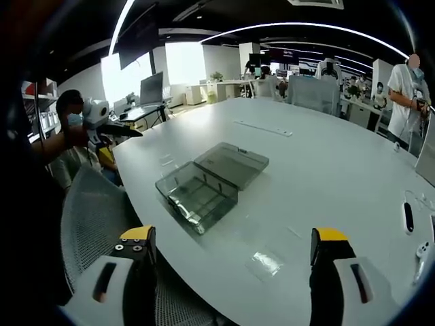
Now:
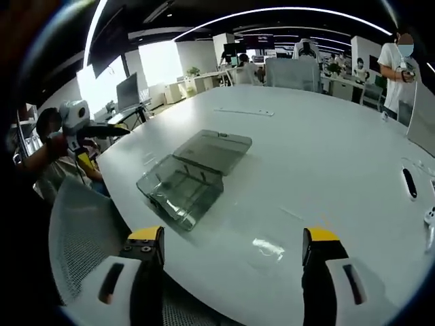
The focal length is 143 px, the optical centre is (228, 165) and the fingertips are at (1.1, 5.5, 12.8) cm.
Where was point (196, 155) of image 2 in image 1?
[216, 166]
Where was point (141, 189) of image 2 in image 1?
[159, 190]
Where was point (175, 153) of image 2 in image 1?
[195, 161]
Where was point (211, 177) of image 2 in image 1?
[228, 190]
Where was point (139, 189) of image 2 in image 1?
[158, 189]
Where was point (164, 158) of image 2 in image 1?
[185, 164]
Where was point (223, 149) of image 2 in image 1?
[241, 164]
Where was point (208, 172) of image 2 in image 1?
[225, 185]
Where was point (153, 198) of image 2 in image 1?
[172, 200]
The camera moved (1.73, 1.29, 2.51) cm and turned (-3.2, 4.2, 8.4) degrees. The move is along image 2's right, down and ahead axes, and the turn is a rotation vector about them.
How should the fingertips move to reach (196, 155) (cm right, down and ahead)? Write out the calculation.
Same point in image 1: (216, 166)
Lens distortion: small
Corrected for the turn = (216, 166) rotated by (3.2, -4.2, -8.4) degrees = (205, 161)
Parallax in x = 205 − 196 = 9 px, too small to triangulate
Depth ≈ 32.9 cm
Right of the camera ≈ -7.5 cm
Down from the camera ≈ -2.2 cm
Offset = (right, down, depth) − fingertips = (-7.5, -2.2, 32.9) − (1.1, 5.5, 12.8) = (-8.6, -7.7, 20.1) cm
Between the fingers? no
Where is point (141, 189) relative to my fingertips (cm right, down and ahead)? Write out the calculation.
Same point in image 1: (159, 190)
Lens distortion: too large to triangulate
Depth ≈ 24.9 cm
Right of the camera ≈ -17.9 cm
Down from the camera ≈ 5.0 cm
Offset = (right, down, depth) − fingertips = (-17.9, 5.0, 24.9) − (1.1, 5.5, 12.8) = (-19.0, -0.5, 12.1) cm
Between the fingers? no
